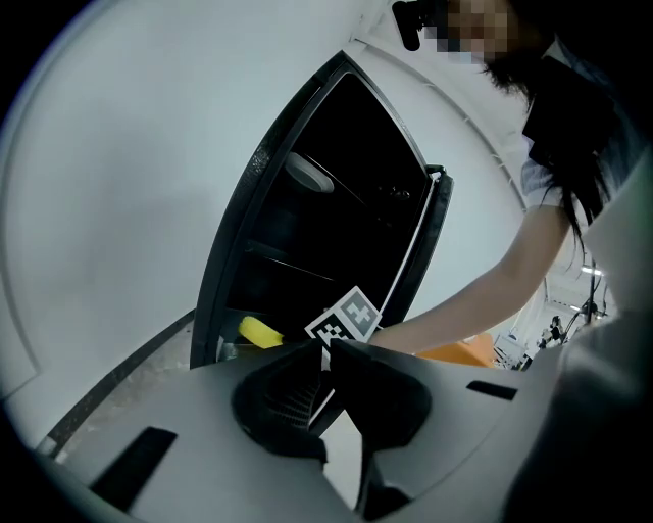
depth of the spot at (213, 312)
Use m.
Roughly 0.162 meters.
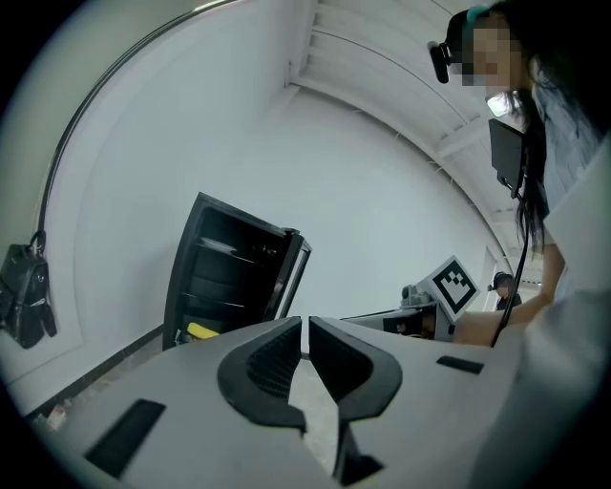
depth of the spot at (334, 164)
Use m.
Roughly 1.250 meters.
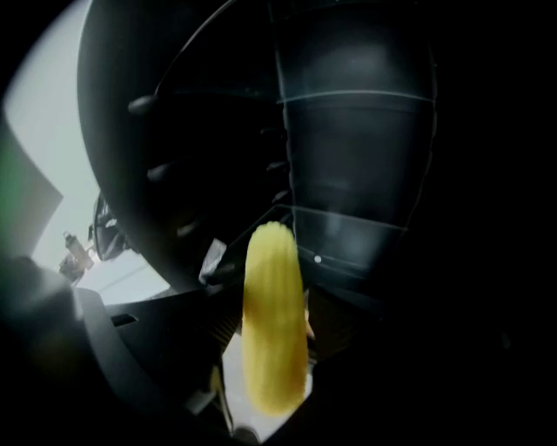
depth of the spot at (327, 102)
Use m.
Roughly 0.170 meters.
